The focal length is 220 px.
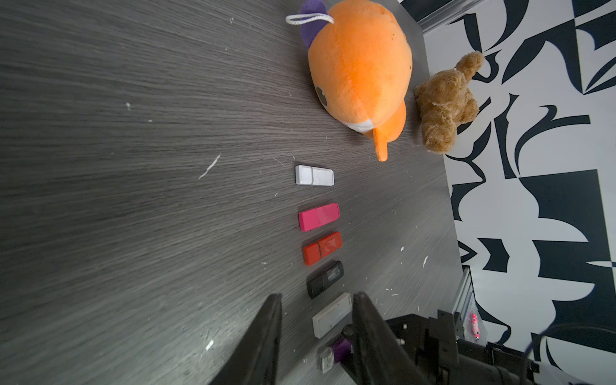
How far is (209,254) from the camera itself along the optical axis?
154mm

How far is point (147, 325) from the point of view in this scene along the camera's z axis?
12.5 centimetres

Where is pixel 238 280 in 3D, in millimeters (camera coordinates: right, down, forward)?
(-58, 69, 166)

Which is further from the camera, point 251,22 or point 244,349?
point 251,22

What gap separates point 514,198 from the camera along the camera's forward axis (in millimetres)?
607

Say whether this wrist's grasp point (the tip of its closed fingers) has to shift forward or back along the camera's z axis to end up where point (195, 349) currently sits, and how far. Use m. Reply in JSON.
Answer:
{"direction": "forward", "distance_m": 0.045}

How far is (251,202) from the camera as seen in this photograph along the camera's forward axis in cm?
18.1

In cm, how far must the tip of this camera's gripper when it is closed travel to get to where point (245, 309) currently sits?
9.8

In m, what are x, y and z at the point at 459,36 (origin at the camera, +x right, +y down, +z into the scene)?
(0.433, -0.413, 0.638)

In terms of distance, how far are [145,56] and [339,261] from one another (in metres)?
0.242

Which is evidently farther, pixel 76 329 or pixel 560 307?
pixel 560 307

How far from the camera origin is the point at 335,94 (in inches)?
8.15

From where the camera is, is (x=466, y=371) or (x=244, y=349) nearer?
(x=244, y=349)

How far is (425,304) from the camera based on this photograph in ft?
1.387

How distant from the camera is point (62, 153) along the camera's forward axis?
0.109 meters

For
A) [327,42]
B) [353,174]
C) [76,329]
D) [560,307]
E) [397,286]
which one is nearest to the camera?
[76,329]

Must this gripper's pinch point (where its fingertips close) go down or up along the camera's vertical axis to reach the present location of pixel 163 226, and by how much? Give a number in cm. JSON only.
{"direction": "up", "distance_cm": 2.6}

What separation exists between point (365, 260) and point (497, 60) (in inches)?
26.43

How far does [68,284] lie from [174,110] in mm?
105

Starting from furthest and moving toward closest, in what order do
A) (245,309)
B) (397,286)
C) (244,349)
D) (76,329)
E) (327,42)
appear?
(397,286)
(327,42)
(245,309)
(76,329)
(244,349)

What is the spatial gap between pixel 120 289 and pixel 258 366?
0.352 ft

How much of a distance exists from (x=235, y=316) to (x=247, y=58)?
204 millimetres

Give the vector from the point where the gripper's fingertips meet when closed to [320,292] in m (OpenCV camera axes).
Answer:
(0.007, 0.052, 0.124)

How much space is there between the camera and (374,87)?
0.646 feet

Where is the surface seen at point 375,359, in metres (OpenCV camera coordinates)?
(0.018, 0.048, 0.064)

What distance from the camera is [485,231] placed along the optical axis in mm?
665

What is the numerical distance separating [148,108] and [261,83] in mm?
97
